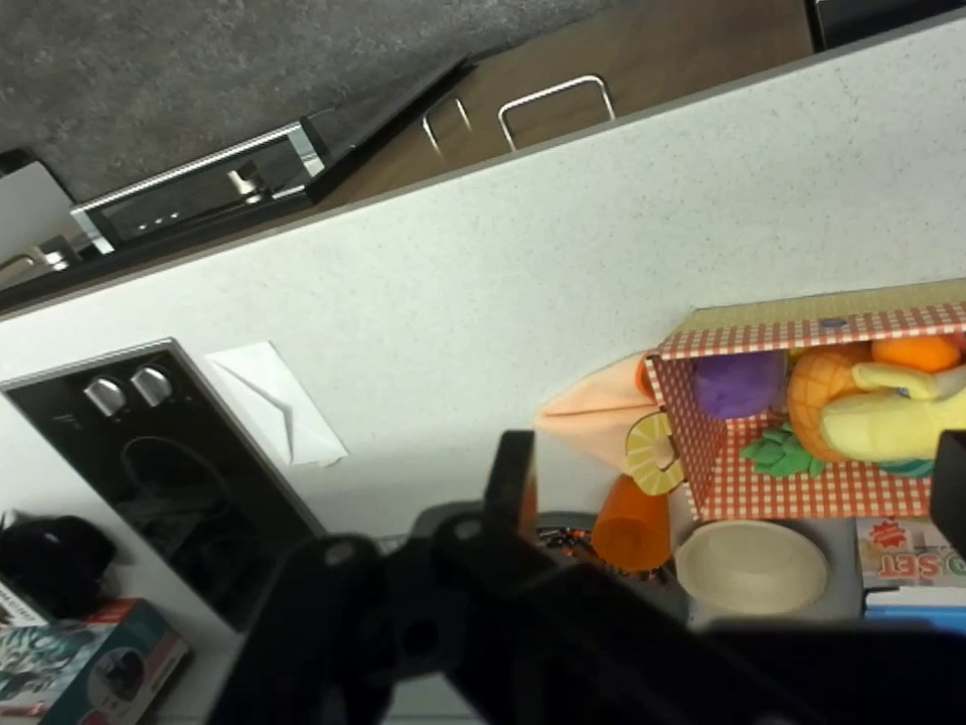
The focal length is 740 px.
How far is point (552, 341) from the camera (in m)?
0.695
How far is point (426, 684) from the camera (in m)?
1.013
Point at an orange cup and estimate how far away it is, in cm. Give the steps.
Pixel: (634, 527)
Endpoints: (601, 511), (669, 544)
Size in pixels = sqrt((669 - 601)^2 + (544 - 511)^2) = 76 px
Real size ≈ 7.5 cm
Depth = focal length * real size / size in pixels = 740 * 7.5 / 76 = 73.0 cm
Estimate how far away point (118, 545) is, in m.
1.076
